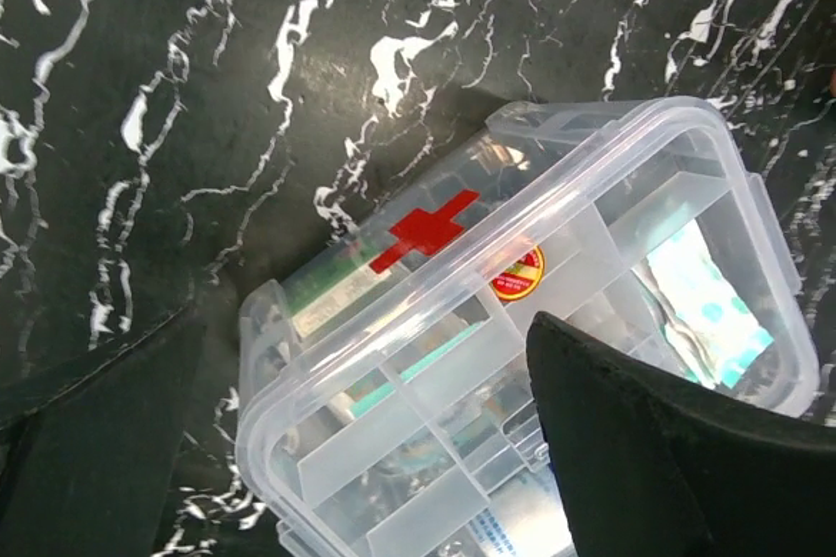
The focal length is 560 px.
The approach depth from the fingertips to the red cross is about nine centimetres.
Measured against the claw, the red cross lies right.
